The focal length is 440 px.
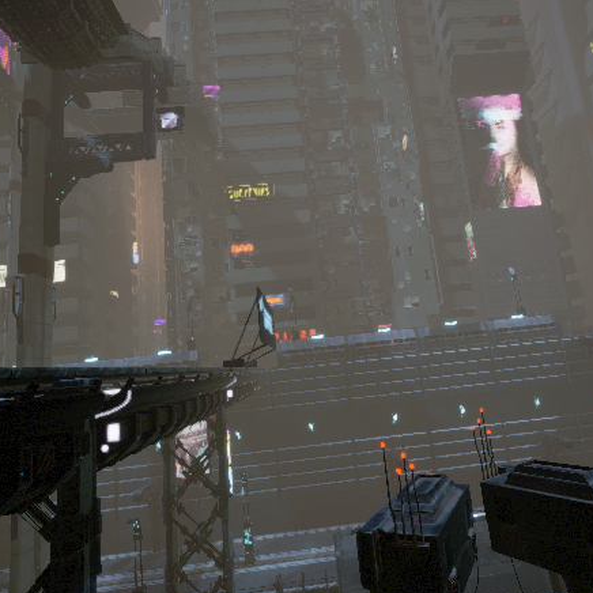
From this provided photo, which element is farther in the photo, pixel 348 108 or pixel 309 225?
pixel 348 108

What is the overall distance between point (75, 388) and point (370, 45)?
58.4 meters

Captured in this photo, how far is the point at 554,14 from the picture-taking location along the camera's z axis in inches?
2785

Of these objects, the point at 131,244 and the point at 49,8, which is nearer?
the point at 49,8

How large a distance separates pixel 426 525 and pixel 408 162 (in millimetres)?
49812

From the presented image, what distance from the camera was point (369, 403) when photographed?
1353 inches

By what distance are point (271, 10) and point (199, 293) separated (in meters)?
35.0

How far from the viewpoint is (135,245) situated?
2545 inches

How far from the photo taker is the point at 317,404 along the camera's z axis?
113ft

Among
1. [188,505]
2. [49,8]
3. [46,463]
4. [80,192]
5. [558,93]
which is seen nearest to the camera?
[46,463]

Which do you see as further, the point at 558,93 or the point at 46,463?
the point at 558,93

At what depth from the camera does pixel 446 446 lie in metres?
33.7

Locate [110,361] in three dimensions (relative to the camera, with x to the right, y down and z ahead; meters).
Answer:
(-14.79, 5.13, 36.47)

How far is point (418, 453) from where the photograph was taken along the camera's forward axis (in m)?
33.7

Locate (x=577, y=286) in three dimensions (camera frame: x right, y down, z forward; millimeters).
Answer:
(33499, -1258, 49446)

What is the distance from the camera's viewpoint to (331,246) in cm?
4950

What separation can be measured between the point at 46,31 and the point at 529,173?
50.2 m

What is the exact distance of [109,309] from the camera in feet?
184

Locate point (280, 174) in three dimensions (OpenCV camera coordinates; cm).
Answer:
(-157, -1362, 4819)

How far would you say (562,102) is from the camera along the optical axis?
71.2m

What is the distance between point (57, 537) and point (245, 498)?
91.6ft

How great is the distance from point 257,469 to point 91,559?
1047 inches

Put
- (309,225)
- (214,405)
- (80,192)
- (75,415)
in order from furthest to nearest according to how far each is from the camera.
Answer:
(80,192) > (309,225) > (214,405) > (75,415)
